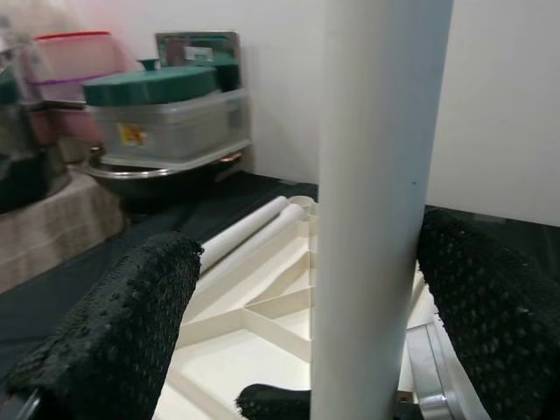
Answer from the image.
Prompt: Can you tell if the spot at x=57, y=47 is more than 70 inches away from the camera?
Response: no

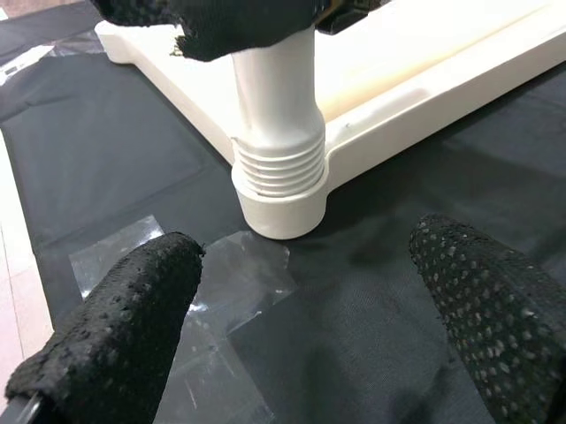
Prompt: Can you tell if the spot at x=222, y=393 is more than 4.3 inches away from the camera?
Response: yes

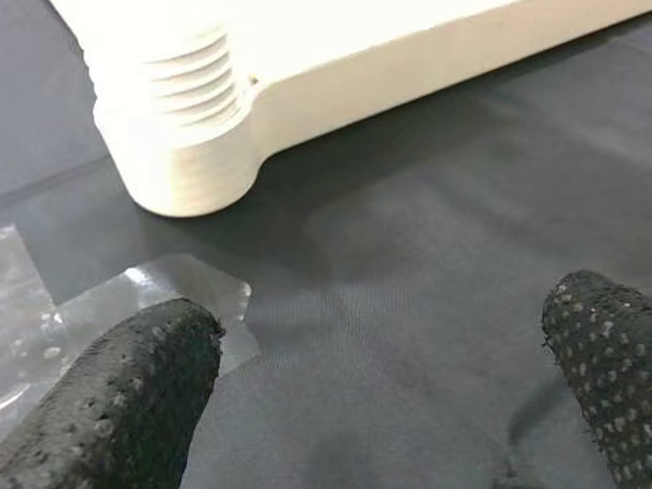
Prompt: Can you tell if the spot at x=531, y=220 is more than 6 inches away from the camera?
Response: yes

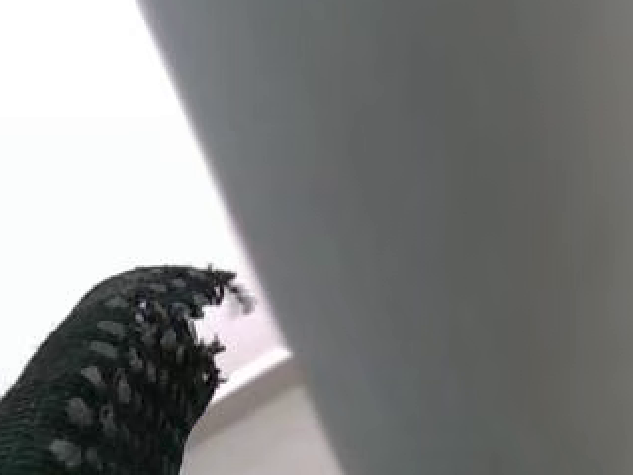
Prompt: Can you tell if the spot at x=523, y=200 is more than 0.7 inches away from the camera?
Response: yes

